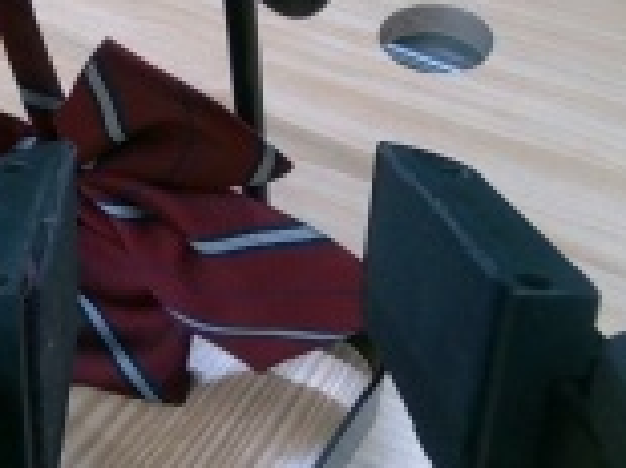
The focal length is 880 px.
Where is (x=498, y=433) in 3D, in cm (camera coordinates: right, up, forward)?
(1.6, -1.7, 8.2)

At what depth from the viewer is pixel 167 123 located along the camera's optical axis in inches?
7.66

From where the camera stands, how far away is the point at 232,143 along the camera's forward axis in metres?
0.203

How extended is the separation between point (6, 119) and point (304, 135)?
16.0 centimetres

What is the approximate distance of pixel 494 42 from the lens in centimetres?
40.4

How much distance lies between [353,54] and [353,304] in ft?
0.598

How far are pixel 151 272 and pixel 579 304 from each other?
184 millimetres

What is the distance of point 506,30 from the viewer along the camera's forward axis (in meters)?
0.409

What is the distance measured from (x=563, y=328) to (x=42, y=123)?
16.4 centimetres

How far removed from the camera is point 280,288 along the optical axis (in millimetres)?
239

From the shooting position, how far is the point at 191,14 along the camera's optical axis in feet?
1.361

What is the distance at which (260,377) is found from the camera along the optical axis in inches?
11.02

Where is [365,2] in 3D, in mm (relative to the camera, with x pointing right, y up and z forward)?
(24, 110, 421)

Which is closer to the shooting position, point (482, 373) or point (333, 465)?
point (482, 373)

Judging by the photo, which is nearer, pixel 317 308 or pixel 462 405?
pixel 462 405

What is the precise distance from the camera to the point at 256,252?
0.756 feet

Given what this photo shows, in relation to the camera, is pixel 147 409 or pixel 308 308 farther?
pixel 147 409
